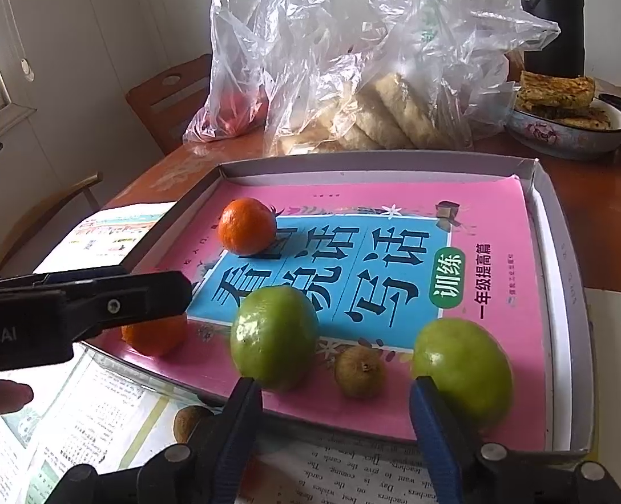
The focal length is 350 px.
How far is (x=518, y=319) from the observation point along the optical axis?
161 millimetres

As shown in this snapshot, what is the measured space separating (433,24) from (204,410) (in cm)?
34.9

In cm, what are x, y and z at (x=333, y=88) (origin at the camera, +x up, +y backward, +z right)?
(15.2, -29.8, 1.9)

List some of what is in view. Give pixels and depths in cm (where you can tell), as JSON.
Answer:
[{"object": "green fruits", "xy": [273, 337], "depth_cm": 15.0}, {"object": "brown fruit", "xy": [358, 372], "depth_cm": 14.4}, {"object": "black flask", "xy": [552, 4]}, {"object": "tray", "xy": [567, 295], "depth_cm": 14.5}]

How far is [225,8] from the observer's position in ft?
1.27

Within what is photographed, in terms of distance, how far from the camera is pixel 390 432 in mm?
137

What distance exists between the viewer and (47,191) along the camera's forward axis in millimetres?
871

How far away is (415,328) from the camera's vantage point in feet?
0.58

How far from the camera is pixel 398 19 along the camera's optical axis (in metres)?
0.35

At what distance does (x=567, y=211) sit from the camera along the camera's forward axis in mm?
237

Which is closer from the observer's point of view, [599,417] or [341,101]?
[599,417]

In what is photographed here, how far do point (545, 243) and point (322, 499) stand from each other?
0.20 m

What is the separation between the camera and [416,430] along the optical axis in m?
0.10

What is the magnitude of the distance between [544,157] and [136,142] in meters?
1.27

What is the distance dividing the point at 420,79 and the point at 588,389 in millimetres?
288

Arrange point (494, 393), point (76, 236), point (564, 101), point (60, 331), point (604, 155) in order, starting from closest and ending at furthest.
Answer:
point (60, 331)
point (494, 393)
point (564, 101)
point (604, 155)
point (76, 236)

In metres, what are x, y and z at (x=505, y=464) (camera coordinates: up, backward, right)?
(-0.049, -0.061, 0.046)

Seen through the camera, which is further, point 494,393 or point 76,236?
point 76,236
